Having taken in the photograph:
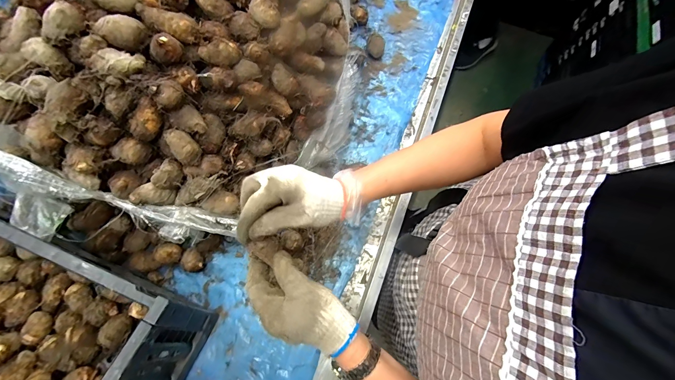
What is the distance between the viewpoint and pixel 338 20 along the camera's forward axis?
506mm

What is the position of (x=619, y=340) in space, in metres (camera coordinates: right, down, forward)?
(0.146, 0.078, 0.151)

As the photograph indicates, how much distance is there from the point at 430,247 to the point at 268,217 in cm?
18.6

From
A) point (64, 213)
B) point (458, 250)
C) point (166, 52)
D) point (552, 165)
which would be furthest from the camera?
point (64, 213)

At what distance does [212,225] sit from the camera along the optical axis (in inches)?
17.88

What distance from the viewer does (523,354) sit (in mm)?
196

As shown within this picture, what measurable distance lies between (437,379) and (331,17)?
531 mm

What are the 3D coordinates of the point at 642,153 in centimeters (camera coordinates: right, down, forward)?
(18.8, -2.2, 18.0)

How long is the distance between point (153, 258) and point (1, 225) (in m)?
0.208

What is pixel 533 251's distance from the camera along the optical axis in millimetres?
213

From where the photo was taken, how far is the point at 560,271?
189mm

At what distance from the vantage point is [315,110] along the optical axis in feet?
1.650

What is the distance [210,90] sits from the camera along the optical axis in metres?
0.435

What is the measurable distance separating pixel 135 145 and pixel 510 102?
1.784 metres

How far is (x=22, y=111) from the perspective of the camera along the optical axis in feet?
1.202

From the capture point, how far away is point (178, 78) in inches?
15.57

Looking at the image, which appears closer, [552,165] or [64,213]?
[552,165]

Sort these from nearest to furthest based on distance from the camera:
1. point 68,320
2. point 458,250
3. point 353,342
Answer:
point 458,250, point 353,342, point 68,320

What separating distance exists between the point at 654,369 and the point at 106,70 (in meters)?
0.534

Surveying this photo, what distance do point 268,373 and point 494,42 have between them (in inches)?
66.00

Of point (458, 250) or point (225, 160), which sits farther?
point (225, 160)

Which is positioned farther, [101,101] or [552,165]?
[101,101]

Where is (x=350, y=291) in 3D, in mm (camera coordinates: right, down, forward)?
(23, 188, 541)
